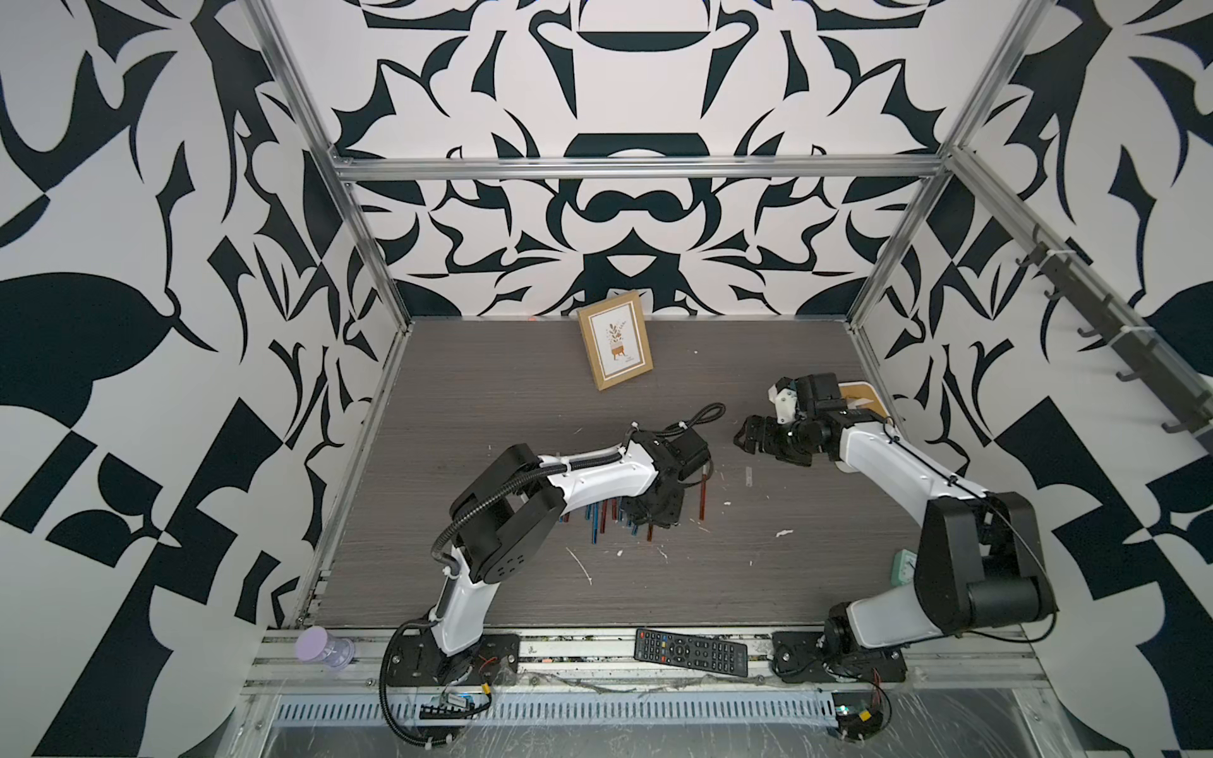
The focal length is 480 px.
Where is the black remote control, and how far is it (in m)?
(660, 645), 0.758 m
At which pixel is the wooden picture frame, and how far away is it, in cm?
(613, 330), 105.8 cm
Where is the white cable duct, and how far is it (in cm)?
(503, 709), 71.7 cm
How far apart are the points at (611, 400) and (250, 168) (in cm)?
77.0
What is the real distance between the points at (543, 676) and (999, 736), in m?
0.681
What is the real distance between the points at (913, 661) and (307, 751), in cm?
92.4
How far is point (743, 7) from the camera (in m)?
0.752
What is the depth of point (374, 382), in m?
1.162
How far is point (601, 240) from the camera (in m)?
1.090
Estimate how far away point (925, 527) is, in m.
0.478
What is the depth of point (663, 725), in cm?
70.7
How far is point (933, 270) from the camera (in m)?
0.989
